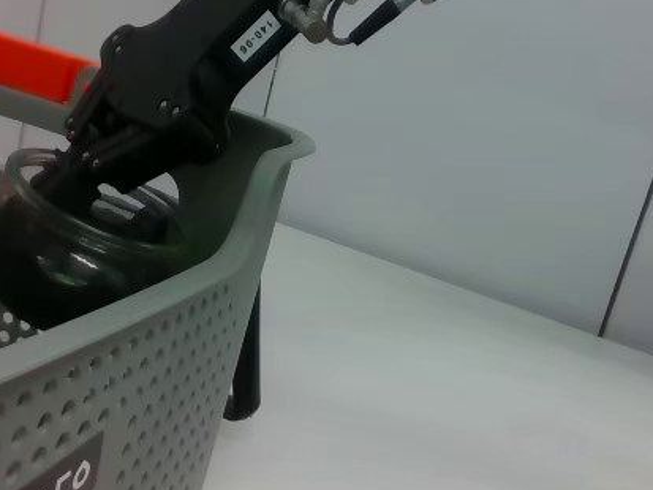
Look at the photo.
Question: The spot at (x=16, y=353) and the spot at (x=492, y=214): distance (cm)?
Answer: 74.1cm.

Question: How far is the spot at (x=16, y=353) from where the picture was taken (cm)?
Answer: 23.6cm.

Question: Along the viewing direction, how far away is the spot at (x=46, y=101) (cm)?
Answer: 46.4cm.

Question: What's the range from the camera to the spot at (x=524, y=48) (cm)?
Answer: 89.7cm.

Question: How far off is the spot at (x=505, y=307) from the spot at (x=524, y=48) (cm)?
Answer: 24.5cm.

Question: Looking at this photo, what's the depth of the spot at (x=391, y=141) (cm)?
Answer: 95.6cm.

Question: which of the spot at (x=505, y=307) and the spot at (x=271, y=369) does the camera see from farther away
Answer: The spot at (x=505, y=307).

